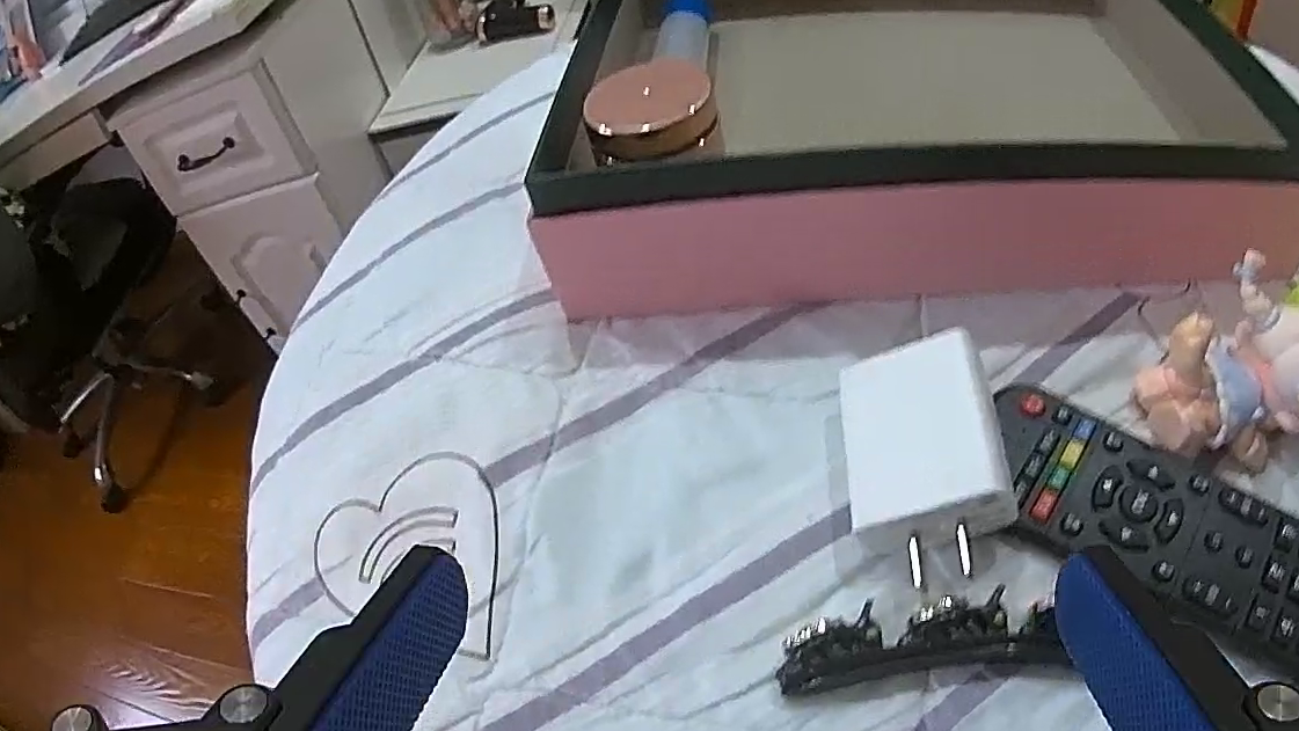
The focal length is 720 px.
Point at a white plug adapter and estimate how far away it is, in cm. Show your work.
Location: (926, 436)
Endpoints: (897, 348), (941, 542)
Apparent span = √((941 - 897)² + (542 - 348)²) = 199 px
True span ≈ 5.2 cm
Depth = focal length · true span / apparent span = 720 · 5.2 / 199 = 18.8 cm
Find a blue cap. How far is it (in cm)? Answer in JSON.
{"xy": [683, 30], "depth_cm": 31.7}
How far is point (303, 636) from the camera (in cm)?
16.7
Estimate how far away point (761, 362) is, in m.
0.220
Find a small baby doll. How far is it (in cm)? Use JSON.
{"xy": [1254, 372], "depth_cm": 17.8}
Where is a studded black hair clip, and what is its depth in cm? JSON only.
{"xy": [912, 644], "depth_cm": 15.4}
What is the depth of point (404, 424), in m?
0.212
